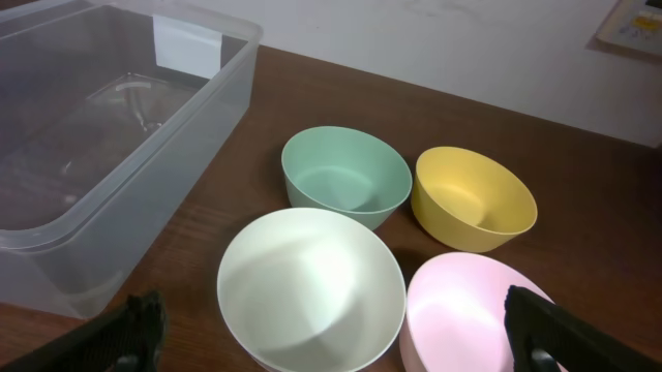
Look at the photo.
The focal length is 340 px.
Question: Going by depth from the camera, is the point at [59, 59] the nearer one relative to the point at [143, 96]?
Answer: Yes

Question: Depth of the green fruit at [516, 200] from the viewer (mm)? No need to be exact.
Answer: Not in frame

Question: Where in the image do you see a white bowl, and how far from the camera (in mm)?
Answer: [309, 289], 257 millimeters

Question: Can you tell how far the point at [455, 86] is from the camera (mm)? No need to be exact.
Answer: Around 582 millimeters

